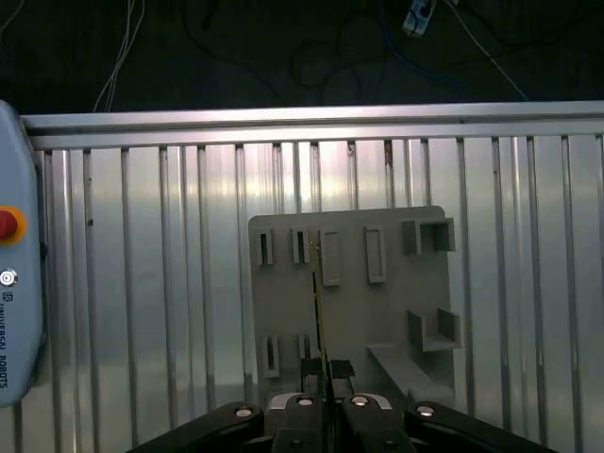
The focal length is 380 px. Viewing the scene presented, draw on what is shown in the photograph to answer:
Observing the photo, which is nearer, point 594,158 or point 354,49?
point 594,158

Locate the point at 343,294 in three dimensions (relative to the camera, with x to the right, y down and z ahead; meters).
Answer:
(0.045, 0.065, 0.388)

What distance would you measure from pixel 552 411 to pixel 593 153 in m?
0.286

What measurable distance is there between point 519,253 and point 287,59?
3.493 feet

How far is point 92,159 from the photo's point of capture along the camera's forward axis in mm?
388

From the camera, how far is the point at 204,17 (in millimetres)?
1234

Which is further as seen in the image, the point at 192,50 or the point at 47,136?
the point at 192,50

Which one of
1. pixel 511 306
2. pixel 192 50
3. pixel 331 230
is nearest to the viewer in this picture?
pixel 331 230

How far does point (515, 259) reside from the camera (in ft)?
1.327

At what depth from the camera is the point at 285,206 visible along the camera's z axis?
1.297 ft

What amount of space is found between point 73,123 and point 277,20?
3.461ft

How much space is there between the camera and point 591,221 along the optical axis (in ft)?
1.337

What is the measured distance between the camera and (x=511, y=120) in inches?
16.16

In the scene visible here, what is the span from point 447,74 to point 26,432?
140.4 cm

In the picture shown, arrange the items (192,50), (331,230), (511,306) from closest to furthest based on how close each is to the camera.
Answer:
(331,230) → (511,306) → (192,50)

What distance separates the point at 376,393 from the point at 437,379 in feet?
0.217

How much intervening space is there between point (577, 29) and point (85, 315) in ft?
5.609

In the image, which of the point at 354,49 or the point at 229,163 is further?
the point at 354,49

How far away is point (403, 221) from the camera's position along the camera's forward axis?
388 millimetres

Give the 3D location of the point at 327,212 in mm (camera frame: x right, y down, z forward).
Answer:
(29, -20, 390)

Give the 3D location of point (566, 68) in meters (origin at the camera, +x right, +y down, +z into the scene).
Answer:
(0.936, -0.575, 1.299)

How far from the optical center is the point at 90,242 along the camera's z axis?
0.390 metres

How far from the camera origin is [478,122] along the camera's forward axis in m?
0.408
